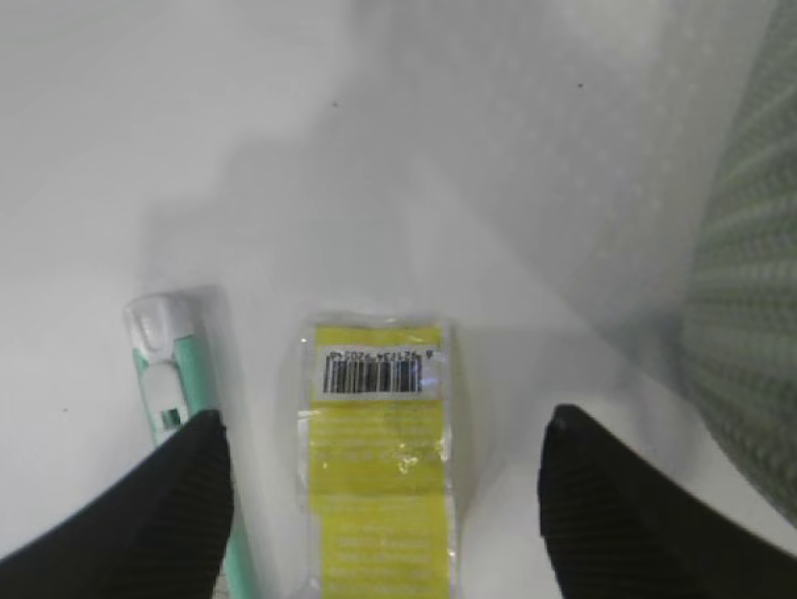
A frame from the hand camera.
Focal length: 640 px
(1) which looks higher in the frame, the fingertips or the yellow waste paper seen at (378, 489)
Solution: the fingertips
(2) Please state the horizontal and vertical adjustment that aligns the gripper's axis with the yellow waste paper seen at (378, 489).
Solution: left 0.0 inches and down 1.4 inches
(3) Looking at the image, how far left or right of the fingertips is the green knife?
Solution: left 2.0 inches
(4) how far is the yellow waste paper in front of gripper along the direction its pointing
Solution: approximately 0.9 inches
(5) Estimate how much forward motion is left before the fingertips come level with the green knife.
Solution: approximately 1.6 inches
